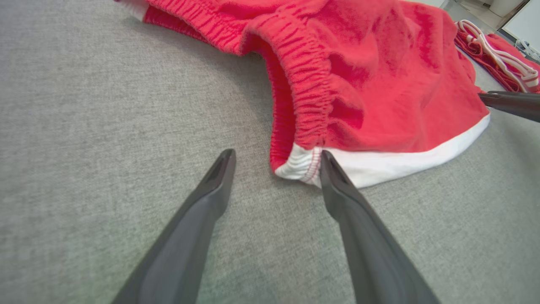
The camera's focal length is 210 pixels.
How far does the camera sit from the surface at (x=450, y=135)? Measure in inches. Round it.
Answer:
6 in
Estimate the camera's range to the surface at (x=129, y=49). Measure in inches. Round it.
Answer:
5 in
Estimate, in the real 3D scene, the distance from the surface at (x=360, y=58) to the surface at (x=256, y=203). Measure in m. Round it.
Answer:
0.09 m
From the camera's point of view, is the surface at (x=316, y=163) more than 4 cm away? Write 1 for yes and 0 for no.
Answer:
1
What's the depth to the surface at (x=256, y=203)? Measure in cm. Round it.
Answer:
10 cm
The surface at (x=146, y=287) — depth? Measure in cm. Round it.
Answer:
5 cm
